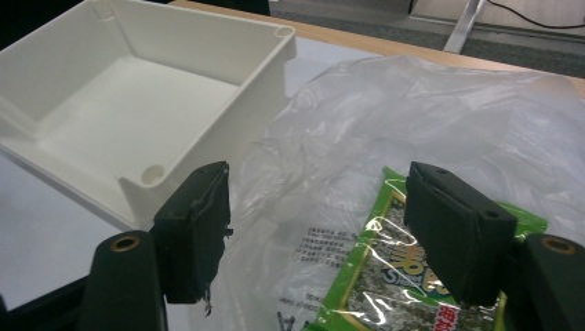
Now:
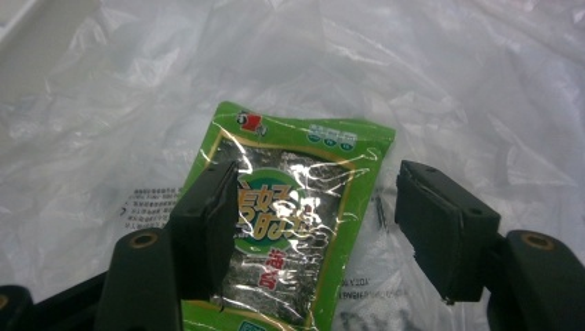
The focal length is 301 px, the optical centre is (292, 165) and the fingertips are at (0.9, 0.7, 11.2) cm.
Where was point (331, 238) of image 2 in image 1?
[500, 304]
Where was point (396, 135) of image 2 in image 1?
[548, 225]
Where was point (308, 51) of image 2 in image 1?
[480, 143]
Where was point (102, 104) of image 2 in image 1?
[297, 150]
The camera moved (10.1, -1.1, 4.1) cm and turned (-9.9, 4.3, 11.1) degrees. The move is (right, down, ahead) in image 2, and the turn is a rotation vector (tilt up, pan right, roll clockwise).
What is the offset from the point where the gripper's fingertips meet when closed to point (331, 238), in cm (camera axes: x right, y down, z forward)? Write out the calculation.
Same point in image 1: (500, 304)
Lens distortion: small
Corrected for the turn = (500, 304) rotated by (9.9, -4.3, -11.1) degrees = (475, 205)
Parallax in x = 475 - 331 = 144 px
Pixels from centre = 475 - 292 = 183 px
Depth = (focal length * move right - pixels from centre * move ahead) / parallax = (301 * 10.1 - 183 * 4.1) / 144 = (3040.1 - 750.3) / 144 = 2289.8 / 144 = 15.9 cm
Right of the camera = (x - centre x) * depth / focal length = (331 - 292) * 15.9 / 301 = 2.1 cm
Down from the camera = (y - centre y) * depth / focal length = (238 - 165) * 15.9 / 301 = 3.9 cm
From the fingertips = (right, down, depth) - fingertips = (2.1, 3.9, 15.9) - (0.9, 0.7, 11.2) = (1.2, 3.2, 4.7) cm
Would the fingertips close on that exact spot? no
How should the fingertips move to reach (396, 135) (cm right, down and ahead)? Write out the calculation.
Same point in image 1: (548, 225)
Lens distortion: small
Corrected for the turn = (548, 225) rotated by (9.9, -4.3, -11.1) degrees = (512, 126)
Parallax in x = 512 - 396 = 116 px
Pixels from centre = 512 - 292 = 220 px
Depth = (focal length * move right - pixels from centre * move ahead) / parallax = (301 * 10.1 - 220 * 4.1) / 116 = (3040.1 - 902) / 116 = 2138.1 / 116 = 18.4 cm
Right of the camera = (x - centre x) * depth / focal length = (396 - 292) * 18.4 / 301 = 6.4 cm
Down from the camera = (y - centre y) * depth / focal length = (135 - 165) * 18.4 / 301 = -1.8 cm
From the fingertips = (right, down, depth) - fingertips = (6.4, -1.8, 18.4) - (0.9, 0.7, 11.2) = (5.5, -2.5, 7.2) cm
Would the fingertips close on that exact spot? no
